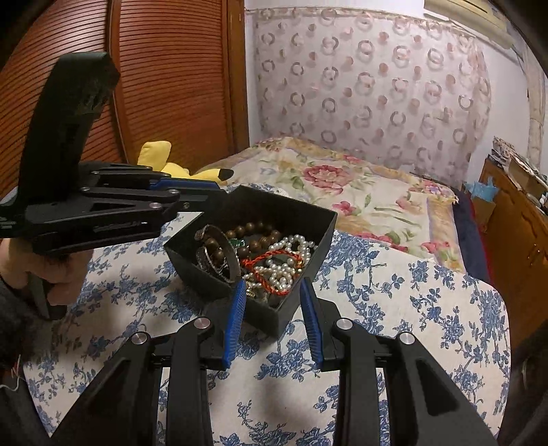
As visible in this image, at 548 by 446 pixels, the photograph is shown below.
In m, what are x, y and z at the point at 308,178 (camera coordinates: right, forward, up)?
(0.173, 1.012, 0.257)

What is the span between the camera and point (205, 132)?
1.076m

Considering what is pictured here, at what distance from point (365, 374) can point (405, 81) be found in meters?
2.047

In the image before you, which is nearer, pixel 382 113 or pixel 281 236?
pixel 281 236

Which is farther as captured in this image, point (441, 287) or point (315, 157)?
point (315, 157)

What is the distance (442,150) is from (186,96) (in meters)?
2.007

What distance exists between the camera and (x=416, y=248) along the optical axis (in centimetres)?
61.0

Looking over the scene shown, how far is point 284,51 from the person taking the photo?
1.497m

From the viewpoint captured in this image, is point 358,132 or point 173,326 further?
point 358,132

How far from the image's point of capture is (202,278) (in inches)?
6.61

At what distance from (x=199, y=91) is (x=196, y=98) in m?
0.049

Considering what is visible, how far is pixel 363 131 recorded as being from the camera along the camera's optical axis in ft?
5.454

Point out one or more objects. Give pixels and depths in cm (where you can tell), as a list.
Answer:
- box (308, 219): 23.2 cm
- dark metal bangle (219, 254)
- red cord (274, 262)

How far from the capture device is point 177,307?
0.641 ft

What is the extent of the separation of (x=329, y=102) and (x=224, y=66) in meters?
1.092

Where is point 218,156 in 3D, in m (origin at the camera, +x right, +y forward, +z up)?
(-0.343, 1.246, 0.470)

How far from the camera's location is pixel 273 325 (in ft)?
0.496

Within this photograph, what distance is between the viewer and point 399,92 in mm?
1273
